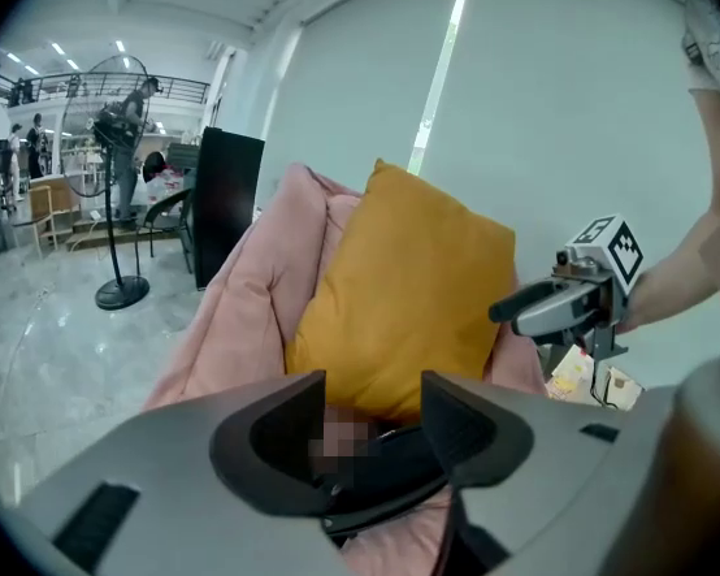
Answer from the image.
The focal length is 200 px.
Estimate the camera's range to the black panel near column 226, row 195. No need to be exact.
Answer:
About 106 cm.
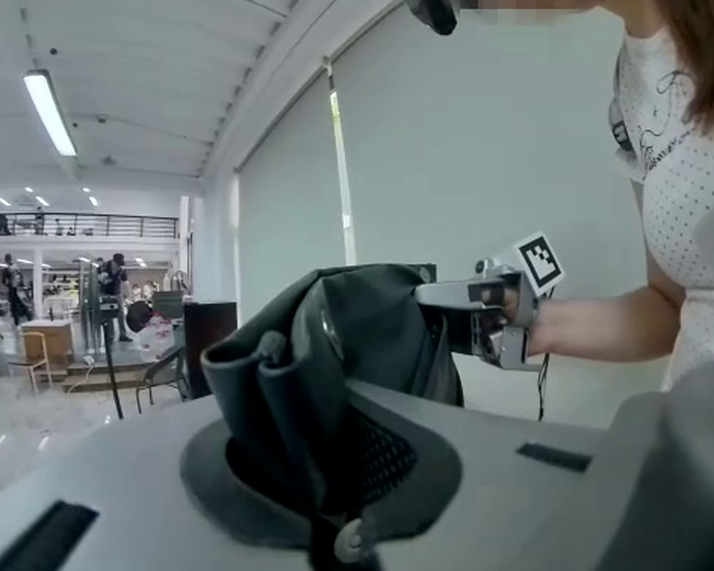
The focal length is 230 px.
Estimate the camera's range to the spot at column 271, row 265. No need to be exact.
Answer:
About 175 cm.
